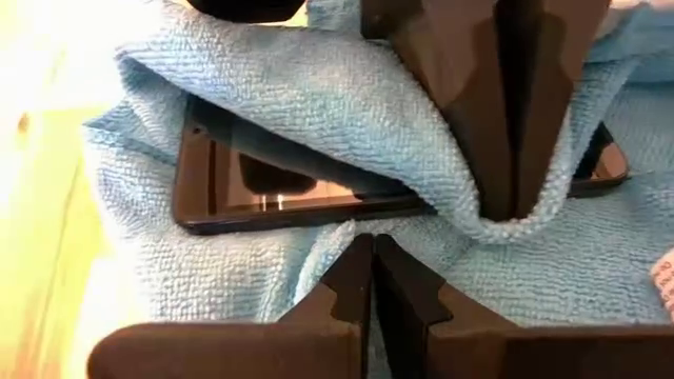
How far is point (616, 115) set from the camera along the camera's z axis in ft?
0.408

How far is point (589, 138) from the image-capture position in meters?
0.111

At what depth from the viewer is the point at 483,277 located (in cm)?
10.1

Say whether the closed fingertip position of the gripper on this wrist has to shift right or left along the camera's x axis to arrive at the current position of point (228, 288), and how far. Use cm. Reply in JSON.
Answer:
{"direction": "left", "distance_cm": 4.4}

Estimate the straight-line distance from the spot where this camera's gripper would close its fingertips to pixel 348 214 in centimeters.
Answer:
1.5

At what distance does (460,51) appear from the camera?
0.267 ft

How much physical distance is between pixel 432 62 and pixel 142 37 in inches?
3.44

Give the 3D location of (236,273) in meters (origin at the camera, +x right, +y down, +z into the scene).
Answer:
(-0.032, 0.025, 0.105)

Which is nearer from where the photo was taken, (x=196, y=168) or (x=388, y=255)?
(x=388, y=255)

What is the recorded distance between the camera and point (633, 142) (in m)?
0.120

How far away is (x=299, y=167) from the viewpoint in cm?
12.0

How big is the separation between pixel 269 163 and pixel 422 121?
0.056m

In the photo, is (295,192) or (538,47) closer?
(538,47)

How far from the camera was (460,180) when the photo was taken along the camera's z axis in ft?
0.303

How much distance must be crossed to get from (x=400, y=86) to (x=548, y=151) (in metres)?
0.044

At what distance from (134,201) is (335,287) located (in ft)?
0.284

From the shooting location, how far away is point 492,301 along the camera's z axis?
0.097 metres

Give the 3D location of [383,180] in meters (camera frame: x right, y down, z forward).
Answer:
(0.015, -0.004, 0.116)

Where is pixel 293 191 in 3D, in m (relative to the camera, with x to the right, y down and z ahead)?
(-0.016, -0.001, 0.117)

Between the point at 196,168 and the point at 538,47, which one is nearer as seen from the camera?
the point at 538,47

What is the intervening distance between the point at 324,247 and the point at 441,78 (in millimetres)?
61

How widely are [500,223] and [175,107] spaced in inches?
4.67

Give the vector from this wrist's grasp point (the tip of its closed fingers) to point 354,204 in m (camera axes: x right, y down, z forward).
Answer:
(-0.005, -0.015, 0.002)

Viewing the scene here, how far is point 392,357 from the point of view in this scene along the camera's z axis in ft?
0.269
